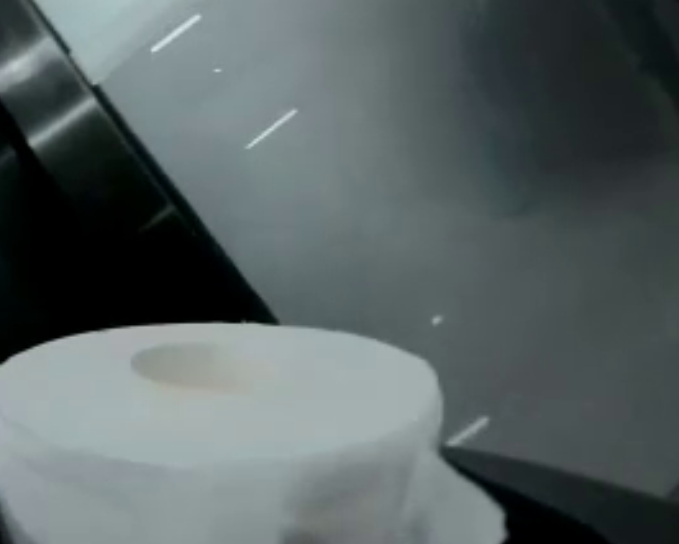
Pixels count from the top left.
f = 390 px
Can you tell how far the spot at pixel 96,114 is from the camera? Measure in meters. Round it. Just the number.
0.30
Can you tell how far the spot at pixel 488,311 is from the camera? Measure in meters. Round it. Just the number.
0.40
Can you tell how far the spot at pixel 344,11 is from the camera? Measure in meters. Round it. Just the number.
0.34
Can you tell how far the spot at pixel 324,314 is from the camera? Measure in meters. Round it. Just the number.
0.37
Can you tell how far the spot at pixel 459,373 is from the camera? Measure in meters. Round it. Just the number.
0.40
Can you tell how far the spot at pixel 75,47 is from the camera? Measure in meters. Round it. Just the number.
0.29
